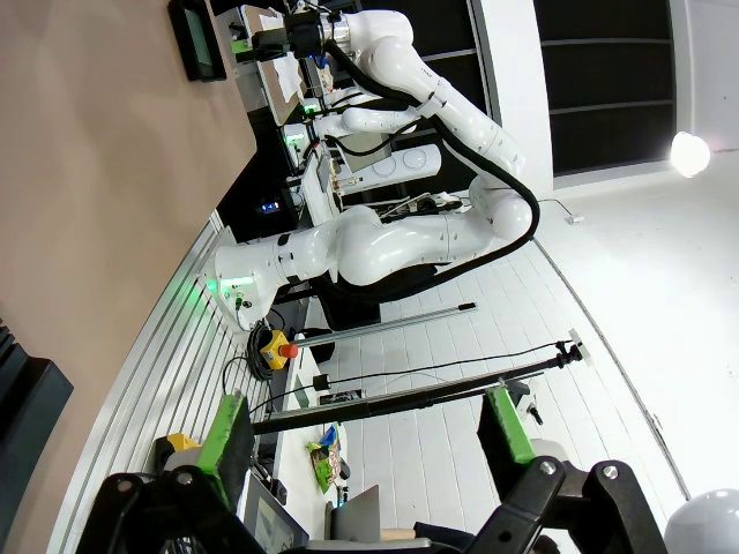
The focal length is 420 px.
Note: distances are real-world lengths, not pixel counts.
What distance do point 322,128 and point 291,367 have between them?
1.178 metres

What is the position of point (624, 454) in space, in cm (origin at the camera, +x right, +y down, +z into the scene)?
(151.7, 101.2, 200.8)

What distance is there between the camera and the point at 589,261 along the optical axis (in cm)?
353.7

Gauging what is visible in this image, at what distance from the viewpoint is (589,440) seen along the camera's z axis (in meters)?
2.161

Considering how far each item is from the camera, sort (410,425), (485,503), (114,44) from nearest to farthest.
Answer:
(114,44) < (485,503) < (410,425)

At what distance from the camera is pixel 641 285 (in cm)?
308.1

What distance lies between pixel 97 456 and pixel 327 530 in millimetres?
812

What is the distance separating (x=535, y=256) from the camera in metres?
3.817

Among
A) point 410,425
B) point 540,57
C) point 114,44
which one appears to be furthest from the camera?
point 540,57

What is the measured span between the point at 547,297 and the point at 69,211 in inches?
137.94

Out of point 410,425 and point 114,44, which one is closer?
point 114,44

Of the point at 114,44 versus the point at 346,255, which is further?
the point at 346,255

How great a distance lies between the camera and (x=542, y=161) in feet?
14.855

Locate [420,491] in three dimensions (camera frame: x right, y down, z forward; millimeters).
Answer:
(299, 1182, 2169)

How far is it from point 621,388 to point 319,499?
7.392 ft

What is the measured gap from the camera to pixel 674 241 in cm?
341.5

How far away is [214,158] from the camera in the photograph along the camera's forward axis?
70.0 centimetres

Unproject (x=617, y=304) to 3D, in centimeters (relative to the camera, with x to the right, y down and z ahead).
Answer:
(203.4, 16.8, 299.9)

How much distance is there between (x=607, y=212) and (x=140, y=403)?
4.800 m

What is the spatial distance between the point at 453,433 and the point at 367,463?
1.835 feet

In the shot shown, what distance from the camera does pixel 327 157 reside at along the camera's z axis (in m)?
2.517

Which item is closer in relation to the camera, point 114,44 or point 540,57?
point 114,44

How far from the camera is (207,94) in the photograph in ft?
2.288
